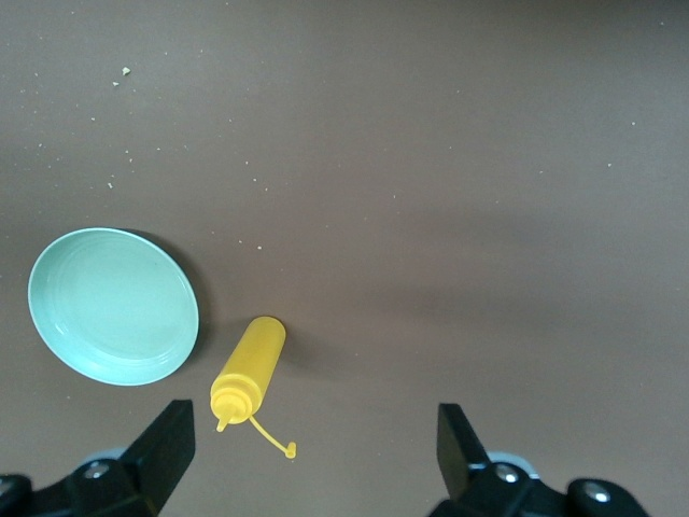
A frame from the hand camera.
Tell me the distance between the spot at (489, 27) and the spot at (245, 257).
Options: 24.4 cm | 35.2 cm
35.2 cm
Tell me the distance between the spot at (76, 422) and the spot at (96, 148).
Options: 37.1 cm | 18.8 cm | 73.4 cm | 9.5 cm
37.1 cm
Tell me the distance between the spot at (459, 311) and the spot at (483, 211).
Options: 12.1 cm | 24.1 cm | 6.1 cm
12.1 cm
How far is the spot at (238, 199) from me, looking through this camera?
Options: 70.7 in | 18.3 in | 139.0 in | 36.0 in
18.3 in
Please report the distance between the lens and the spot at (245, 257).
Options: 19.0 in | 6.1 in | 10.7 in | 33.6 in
19.0 in
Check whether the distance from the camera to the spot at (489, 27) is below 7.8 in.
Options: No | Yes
No
